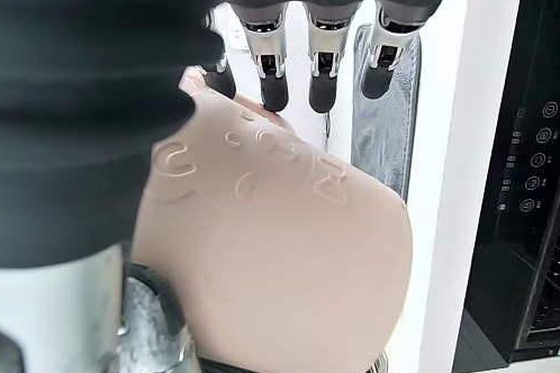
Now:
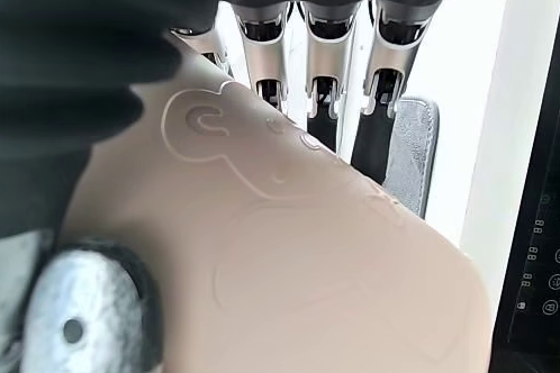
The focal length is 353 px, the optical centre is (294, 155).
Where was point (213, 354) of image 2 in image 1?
[258, 312]
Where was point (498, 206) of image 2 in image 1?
[477, 130]
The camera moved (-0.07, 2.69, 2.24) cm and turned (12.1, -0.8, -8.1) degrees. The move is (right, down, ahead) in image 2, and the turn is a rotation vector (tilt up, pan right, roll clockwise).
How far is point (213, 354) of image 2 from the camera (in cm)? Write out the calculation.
Same point in image 1: (258, 312)
Lens distortion: small
Corrected for the turn = (258, 312) rotated by (-12.1, 0.8, 8.1) degrees = (228, 404)
Shift in y = 404 − 354 = 50 px
Pixels from centre = 404 − 155 = 249 px
Depth = (focal length × move down − pixels from centre × move ahead) ÷ shift = (353 × 2.69 − 249 × 2.24) ÷ 50 = (949.57 − 557.76) ÷ 50 = 391.81 ÷ 50 = 7.8 cm
